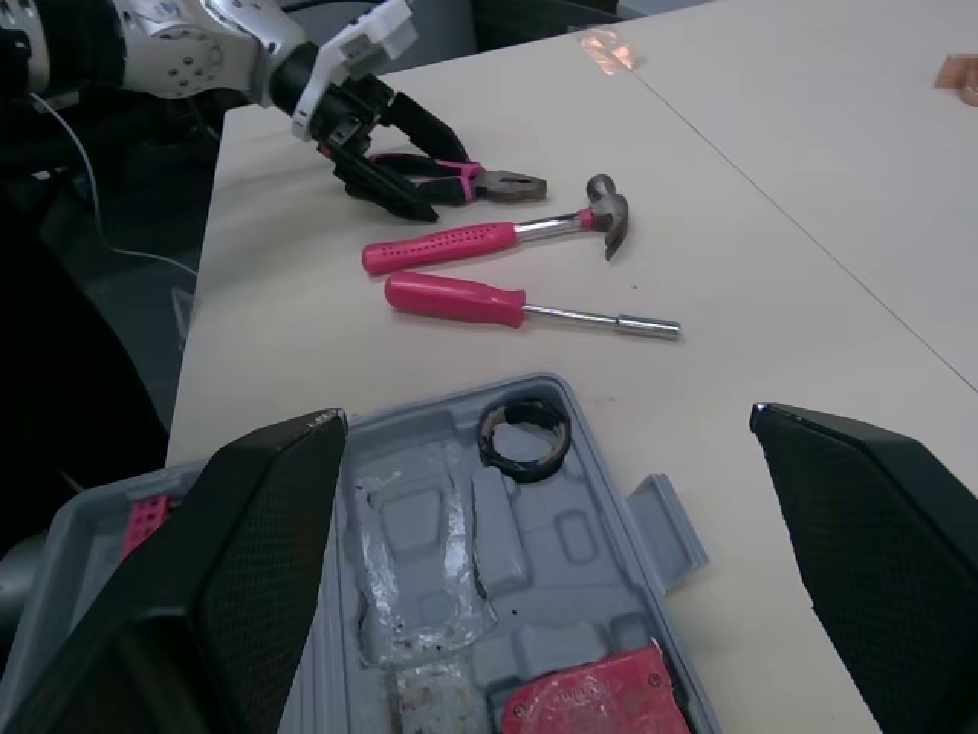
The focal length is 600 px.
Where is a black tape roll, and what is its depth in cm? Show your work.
Pixel: (535, 412)
Edge pixels: (483, 416), (563, 458)
Size in pixels = sqrt((563 - 483)^2 + (458 - 416)^2) = 90 px
True size: about 4.5 cm
Depth = focal length * true size / size in pixels = 600 * 4.5 / 90 = 30.0 cm
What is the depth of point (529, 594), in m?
0.241
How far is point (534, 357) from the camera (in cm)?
34.7
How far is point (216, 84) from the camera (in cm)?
39.8
